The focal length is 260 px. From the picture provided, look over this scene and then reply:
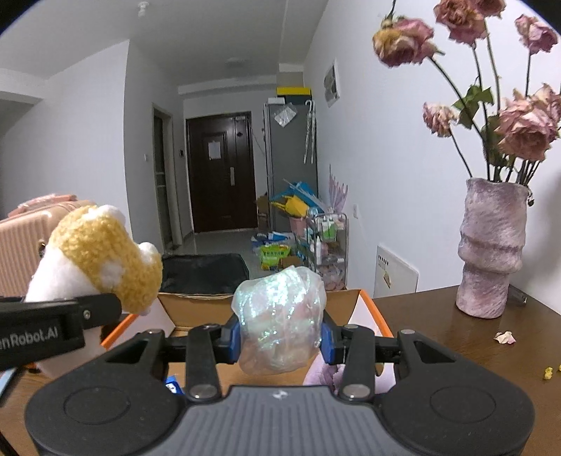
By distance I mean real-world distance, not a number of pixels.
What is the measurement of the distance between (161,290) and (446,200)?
4.116ft

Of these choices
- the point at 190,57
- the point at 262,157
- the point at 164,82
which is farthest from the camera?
the point at 262,157

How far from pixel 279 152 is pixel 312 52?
1.291 m

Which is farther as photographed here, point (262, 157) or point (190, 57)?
point (262, 157)

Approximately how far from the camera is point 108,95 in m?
1.893

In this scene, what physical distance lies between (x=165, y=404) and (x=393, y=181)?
1.297 meters

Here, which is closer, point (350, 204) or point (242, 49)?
point (350, 204)

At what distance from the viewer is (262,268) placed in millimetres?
2739

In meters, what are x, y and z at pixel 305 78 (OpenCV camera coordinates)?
(0.309, -2.282, 2.839)

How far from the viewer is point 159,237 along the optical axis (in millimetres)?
3184

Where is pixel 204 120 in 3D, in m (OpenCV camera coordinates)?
(-1.375, -2.367, 4.101)

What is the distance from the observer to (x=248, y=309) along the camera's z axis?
0.391 ft

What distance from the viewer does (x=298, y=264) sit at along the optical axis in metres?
2.218

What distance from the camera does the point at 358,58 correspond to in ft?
4.038

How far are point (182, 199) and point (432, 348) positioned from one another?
4499mm

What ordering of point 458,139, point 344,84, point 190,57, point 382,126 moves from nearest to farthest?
point 458,139 → point 382,126 → point 344,84 → point 190,57

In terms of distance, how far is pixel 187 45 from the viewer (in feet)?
7.430

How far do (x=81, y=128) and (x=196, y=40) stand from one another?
1659mm

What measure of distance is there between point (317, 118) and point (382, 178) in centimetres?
160.3

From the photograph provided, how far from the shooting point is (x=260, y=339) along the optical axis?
11.5 cm

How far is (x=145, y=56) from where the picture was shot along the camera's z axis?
218.2cm

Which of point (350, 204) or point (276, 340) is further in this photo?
point (350, 204)

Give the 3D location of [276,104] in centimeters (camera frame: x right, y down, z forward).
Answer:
(-5.9, -164.1, 255.5)
